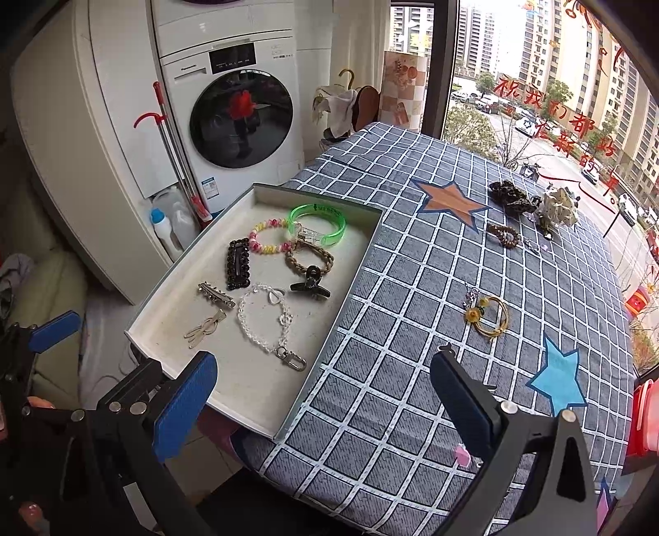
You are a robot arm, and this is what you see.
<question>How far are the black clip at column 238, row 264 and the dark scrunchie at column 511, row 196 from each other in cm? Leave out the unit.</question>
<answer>48.8</answer>
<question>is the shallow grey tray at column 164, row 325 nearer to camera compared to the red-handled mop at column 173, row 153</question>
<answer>yep</answer>
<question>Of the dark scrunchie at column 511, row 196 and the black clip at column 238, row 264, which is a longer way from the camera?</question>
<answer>dark scrunchie</answer>
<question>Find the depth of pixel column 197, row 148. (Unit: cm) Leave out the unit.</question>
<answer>92.3</answer>
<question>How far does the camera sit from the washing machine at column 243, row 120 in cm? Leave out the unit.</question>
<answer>93.2</answer>
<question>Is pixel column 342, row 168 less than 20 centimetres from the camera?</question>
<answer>nope</answer>
